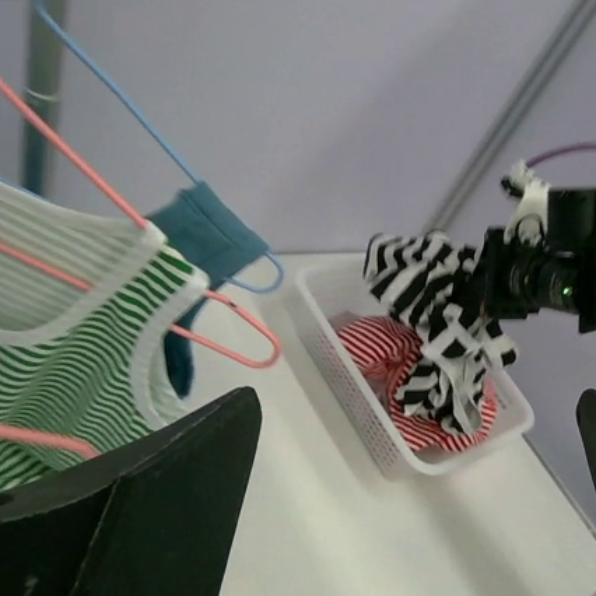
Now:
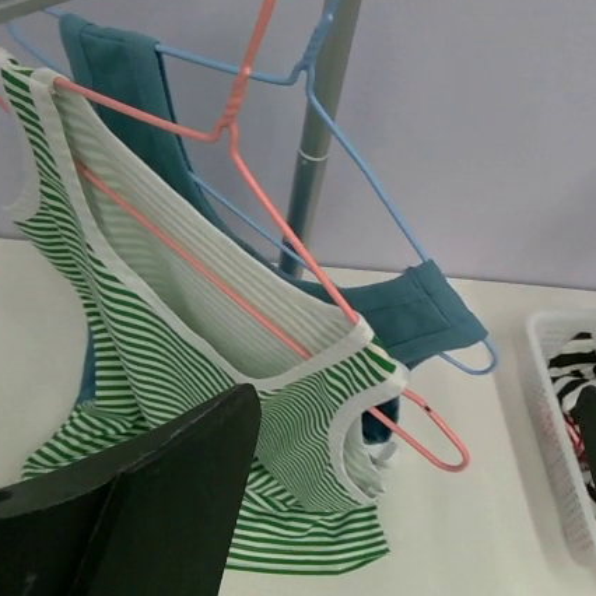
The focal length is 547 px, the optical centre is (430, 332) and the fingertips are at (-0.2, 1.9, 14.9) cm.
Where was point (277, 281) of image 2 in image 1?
[43, 207]
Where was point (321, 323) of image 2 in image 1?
[102, 244]
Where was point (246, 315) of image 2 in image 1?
[7, 263]
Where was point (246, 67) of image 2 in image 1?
out of view
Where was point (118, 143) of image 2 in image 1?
out of view
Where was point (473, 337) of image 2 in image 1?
[257, 253]
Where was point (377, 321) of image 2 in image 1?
[163, 230]
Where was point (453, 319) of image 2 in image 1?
[235, 237]
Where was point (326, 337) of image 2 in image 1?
[110, 260]
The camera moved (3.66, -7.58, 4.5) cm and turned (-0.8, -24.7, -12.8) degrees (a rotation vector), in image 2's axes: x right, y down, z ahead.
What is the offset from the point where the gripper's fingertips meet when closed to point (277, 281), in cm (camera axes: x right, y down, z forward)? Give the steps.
In image 1: (43, 207)
Lens distortion: small
Corrected for the turn = (43, 207) rotated by (0.8, 24.7, 12.8) degrees = (356, 174)
Parallax in y = 174 - 281 = -107 px
Pixels from centre = 174 - 332 = -158 px
Depth = (focal length × move down - pixels from centre × move ahead) / parallax = (547 × (-7.58) - (-158) × 4.5) / (-107) = (-4146.26 - (-711)) / (-107) = -3435.26 / (-107) = 32.1 cm
Right of the camera = (x - centre x) × depth / focal length = (277 - 430) × 32.1 / 547 = -9.0 cm
Down from the camera = (y - centre y) × depth / focal length = (281 - 332) × 32.1 / 547 = -3.0 cm
From the fingertips = (right, down, depth) - fingertips = (-9.0, -3.0, 32.1) - (-0.2, 1.9, 14.9) = (-8.8, -4.9, 17.2) cm
Between the fingers? no
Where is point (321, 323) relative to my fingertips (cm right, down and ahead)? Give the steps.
In image 1: (102, 244)
Lens distortion: small
Corrected for the turn = (102, 244) rotated by (0.8, 24.7, 12.8) degrees = (392, 211)
Parallax in y = 211 - 323 = -112 px
Pixels from centre = 211 - 332 = -121 px
Depth = (focal length × move down - pixels from centre × move ahead) / parallax = (547 × (-7.58) - (-121) × 4.5) / (-112) = (-4146.26 - (-544.5)) / (-112) = -3601.76 / (-112) = 32.2 cm
Right of the camera = (x - centre x) × depth / focal length = (321 - 430) × 32.2 / 547 = -6.4 cm
Down from the camera = (y - centre y) × depth / focal length = (323 - 332) × 32.2 / 547 = -0.5 cm
From the fingertips = (right, down, depth) - fingertips = (-6.4, -0.5, 32.2) - (-0.2, 1.9, 14.9) = (-6.2, -2.4, 17.3) cm
Between the fingers? no
